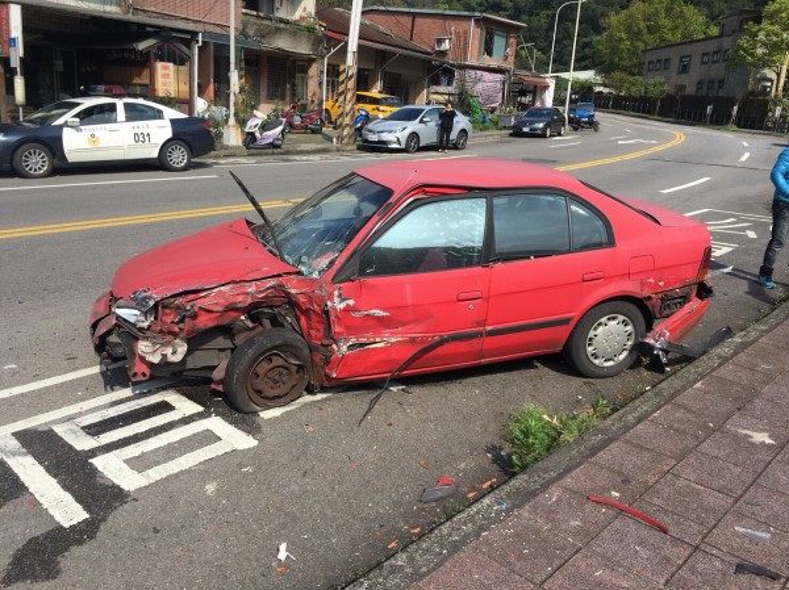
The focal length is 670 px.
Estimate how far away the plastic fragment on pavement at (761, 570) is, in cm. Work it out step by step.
Edges: (734, 566), (781, 575)
Physical span ≈ 20.2 cm
Span in pixels = √((781 − 734)² + (575 − 566)²) = 48 px
Distance = focal length × physical span ÷ span in pixels = 670 × 20.2 ÷ 48 = 282.0 cm
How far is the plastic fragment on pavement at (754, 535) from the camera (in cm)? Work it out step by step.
Edges: (734, 529), (770, 537)
Physical span ≈ 17.5 cm
Span in pixels = √((770 − 734)² + (537 − 529)²) = 37 px
Distance = focal length × physical span ÷ span in pixels = 670 × 17.5 ÷ 37 = 316.9 cm
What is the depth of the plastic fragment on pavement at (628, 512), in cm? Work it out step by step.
Edges: (590, 495), (668, 529)
Physical span ≈ 41.8 cm
Span in pixels = √((668 − 590)² + (529 − 495)²) = 85 px
Distance = focal length × physical span ÷ span in pixels = 670 × 41.8 ÷ 85 = 329.5 cm
